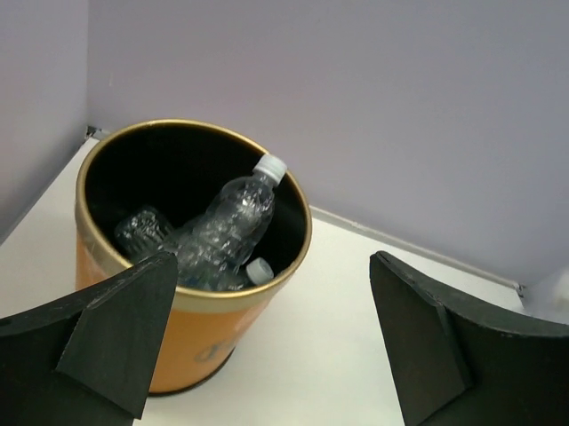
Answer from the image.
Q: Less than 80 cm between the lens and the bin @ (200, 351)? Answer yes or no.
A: Yes
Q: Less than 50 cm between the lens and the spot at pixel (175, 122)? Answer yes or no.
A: Yes
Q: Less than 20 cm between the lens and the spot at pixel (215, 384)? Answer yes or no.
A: No
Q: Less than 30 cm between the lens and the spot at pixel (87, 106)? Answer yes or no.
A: No
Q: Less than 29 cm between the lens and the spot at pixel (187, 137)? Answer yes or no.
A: No
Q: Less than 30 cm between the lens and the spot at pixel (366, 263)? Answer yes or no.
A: No
